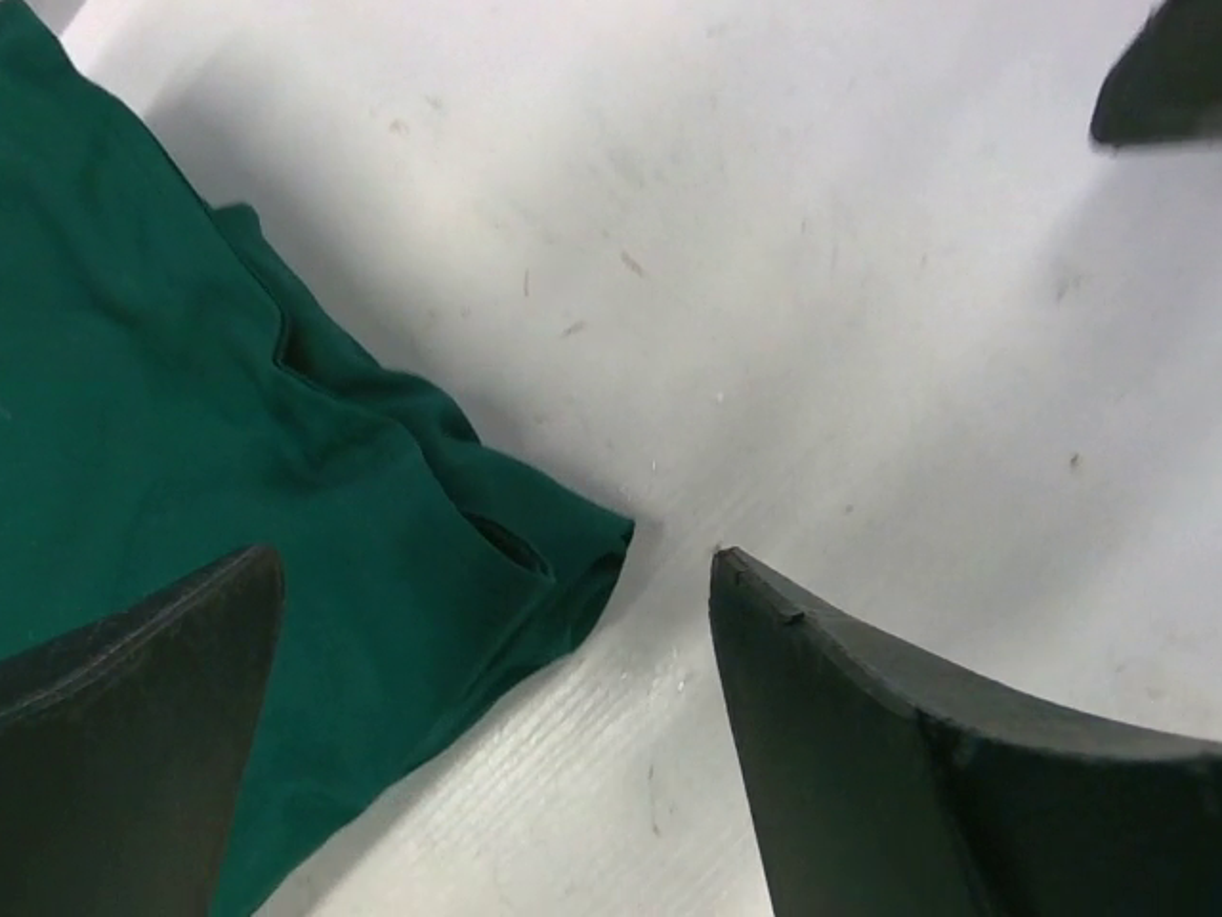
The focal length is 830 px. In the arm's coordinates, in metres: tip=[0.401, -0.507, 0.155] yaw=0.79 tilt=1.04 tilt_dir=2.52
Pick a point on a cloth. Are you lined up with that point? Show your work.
Cloth: at (50, 400)
Going straight down, the gripper lands at: (551, 567)
Gap right in the picture ≈ -0.174 m
Gap up in the picture ≈ 0.054 m
Picture right, in the arm's axes = (cos(yaw), sin(yaw)) = (cos(0.79), sin(0.79)) = (0.704, 0.710)
Picture up, in the arm's axes = (-sin(yaw), cos(yaw)) = (-0.710, 0.704)
Move = gap right · picture right + gap up · picture up = -0.174 · (0.704, 0.710) + 0.054 · (-0.710, 0.704) = (-0.161, -0.086) m
New position = tip + move = (0.401, -0.507) + (-0.161, -0.086) = (0.240, -0.593) m
Length of the move = √((-0.161)² + (-0.086)²) = 0.183 m
Lined up (within 0.02 m)? 0.183 ≥ 0.02, so no
